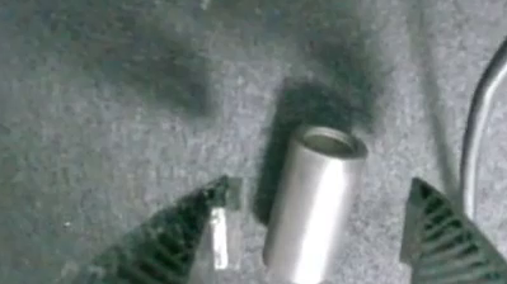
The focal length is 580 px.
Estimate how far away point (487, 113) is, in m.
0.169
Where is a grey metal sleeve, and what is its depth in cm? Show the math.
Location: (314, 207)
Endpoints: (293, 282), (333, 129)
Size in pixels = √((333 − 293)² + (282 − 129)²) = 158 px
Actual size ≈ 4.9 cm
Depth = focal length × actual size ÷ size in pixels = 580 × 4.9 ÷ 158 = 18.0 cm
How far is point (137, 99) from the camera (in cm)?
18.2
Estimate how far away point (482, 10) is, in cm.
16.3
